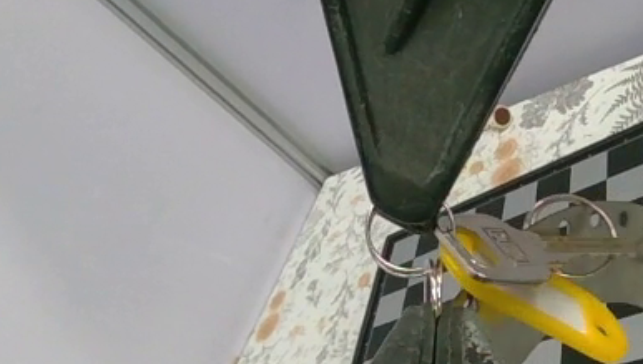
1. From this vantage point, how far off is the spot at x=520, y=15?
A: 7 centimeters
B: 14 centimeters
B
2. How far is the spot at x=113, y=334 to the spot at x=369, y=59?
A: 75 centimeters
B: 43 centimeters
A
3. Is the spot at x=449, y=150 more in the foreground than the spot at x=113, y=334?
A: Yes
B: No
A
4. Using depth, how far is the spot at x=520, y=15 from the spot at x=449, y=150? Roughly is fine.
3 centimeters
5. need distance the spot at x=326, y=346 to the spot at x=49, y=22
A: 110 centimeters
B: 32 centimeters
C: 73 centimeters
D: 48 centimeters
D
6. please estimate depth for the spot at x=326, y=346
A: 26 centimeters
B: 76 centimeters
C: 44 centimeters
B
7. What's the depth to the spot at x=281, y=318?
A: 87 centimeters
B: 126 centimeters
A
